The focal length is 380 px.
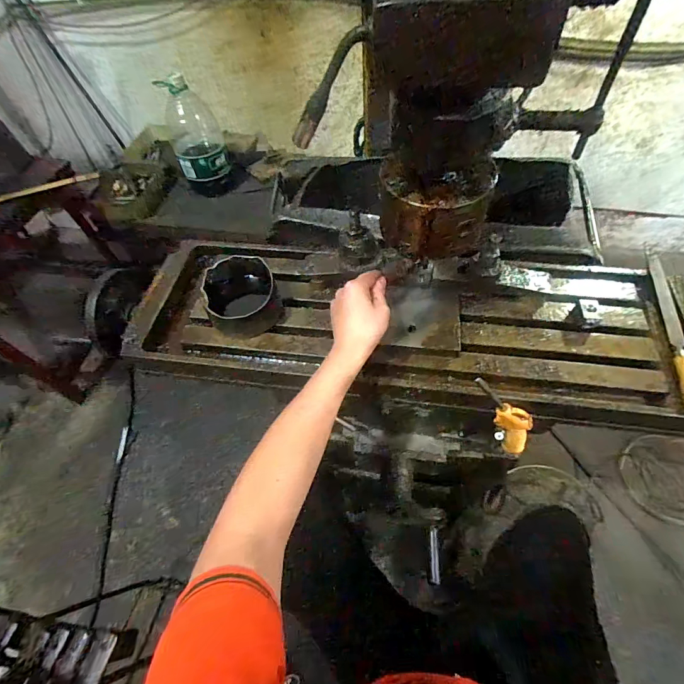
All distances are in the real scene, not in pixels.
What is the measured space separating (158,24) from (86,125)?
60.0 cm

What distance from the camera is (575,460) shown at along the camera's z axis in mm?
1232

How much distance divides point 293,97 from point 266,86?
127 mm

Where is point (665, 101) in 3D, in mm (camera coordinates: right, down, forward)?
(1105, -820, 1273)

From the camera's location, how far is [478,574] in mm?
592

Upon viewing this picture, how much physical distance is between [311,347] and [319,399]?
0.535 feet

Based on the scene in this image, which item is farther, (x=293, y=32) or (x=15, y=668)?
(x=293, y=32)

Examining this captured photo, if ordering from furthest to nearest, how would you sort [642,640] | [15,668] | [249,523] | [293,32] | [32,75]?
[32,75] > [293,32] > [642,640] > [15,668] > [249,523]

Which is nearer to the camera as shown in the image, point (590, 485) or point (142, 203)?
point (590, 485)

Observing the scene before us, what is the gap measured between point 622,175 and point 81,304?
191.3 centimetres

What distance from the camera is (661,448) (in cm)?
123.6

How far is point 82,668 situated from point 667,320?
36.12 inches

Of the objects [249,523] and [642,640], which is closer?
[249,523]

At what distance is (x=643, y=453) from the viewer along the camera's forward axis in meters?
1.235

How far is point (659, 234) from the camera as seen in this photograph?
1.706m

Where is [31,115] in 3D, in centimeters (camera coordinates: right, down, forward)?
(-132.7, -96.5, 164.2)

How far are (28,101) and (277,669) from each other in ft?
7.362

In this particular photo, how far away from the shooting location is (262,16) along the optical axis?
140.0cm

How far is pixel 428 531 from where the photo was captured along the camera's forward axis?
61.3 cm

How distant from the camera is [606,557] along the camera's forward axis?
1.157 meters

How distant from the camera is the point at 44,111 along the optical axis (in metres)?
1.667

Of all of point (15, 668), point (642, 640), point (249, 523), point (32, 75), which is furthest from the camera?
point (32, 75)

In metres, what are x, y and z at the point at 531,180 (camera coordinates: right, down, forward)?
(0.344, -0.292, 0.680)
